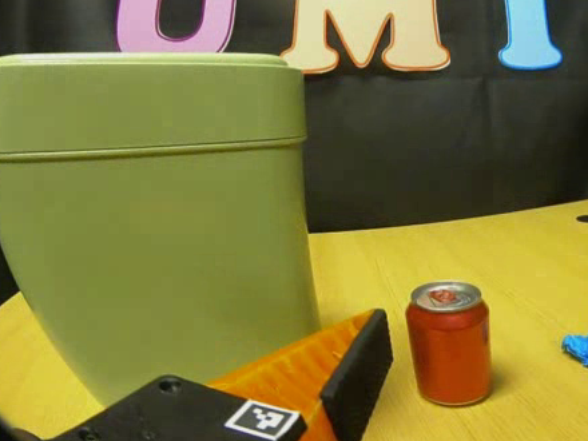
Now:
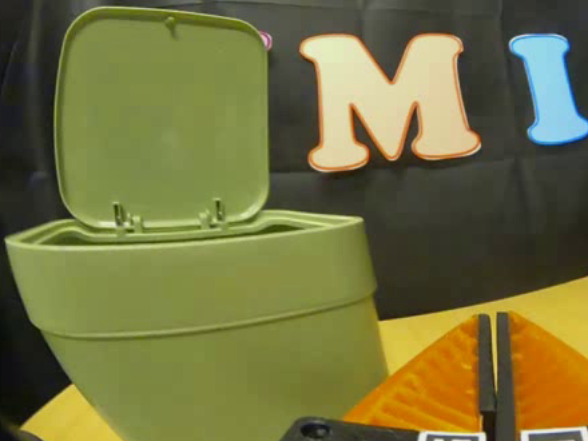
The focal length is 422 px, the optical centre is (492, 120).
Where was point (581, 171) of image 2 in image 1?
[548, 100]
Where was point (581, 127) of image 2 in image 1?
[553, 56]
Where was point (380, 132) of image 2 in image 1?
[351, 39]
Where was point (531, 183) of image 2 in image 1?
[496, 105]
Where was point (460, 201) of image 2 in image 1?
[423, 115]
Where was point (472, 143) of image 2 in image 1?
[441, 58]
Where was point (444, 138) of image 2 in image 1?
[414, 50]
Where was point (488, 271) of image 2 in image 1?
[443, 189]
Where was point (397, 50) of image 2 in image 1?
out of view
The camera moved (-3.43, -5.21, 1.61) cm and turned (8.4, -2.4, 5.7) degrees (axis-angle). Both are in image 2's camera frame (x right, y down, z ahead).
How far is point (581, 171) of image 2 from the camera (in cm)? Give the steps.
Match in image 1: (548, 100)
Lens distortion: too large to triangulate
Depth ≈ 91.0 cm
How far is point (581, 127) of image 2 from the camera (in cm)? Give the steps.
Match in image 1: (553, 56)
Lens distortion: too large to triangulate
Depth ≈ 93.5 cm
